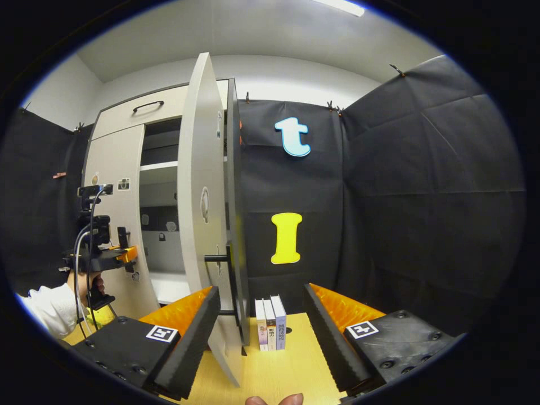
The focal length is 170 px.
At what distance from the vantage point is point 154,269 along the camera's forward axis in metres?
0.57

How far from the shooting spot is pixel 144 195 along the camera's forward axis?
55.5 cm

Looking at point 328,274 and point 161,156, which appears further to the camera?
point 328,274

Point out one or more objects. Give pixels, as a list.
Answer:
- yellow tabletop [285,371]

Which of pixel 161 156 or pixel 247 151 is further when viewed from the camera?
pixel 247 151

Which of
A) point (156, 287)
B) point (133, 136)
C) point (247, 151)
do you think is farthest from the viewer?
point (247, 151)

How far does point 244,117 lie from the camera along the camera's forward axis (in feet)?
2.57

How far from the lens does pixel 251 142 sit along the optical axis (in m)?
0.79

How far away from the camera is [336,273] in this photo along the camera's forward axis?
2.934 ft

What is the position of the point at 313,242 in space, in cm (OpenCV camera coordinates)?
(22.8, 23.0, 85.0)

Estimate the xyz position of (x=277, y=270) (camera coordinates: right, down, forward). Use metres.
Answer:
(0.044, 0.396, 0.822)

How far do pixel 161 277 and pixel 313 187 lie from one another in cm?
84.2

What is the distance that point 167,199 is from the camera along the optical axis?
1.884 feet

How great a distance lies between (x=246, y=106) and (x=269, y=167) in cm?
43.5

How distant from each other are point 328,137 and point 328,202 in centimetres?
42.1

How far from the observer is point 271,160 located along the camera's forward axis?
805 mm

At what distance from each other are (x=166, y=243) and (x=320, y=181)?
79.5cm

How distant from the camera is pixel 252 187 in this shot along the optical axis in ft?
2.60
